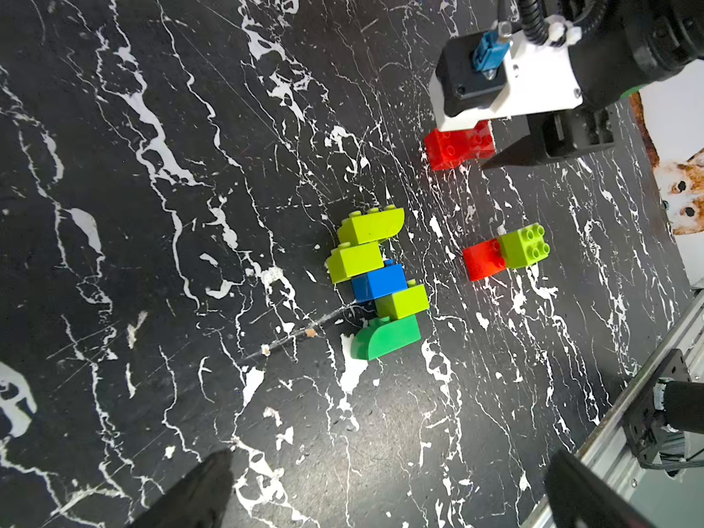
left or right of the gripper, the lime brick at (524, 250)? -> Right
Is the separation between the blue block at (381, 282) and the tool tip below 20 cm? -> Yep
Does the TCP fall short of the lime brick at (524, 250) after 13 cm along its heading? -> Yep
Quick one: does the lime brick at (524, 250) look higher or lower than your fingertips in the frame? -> Higher
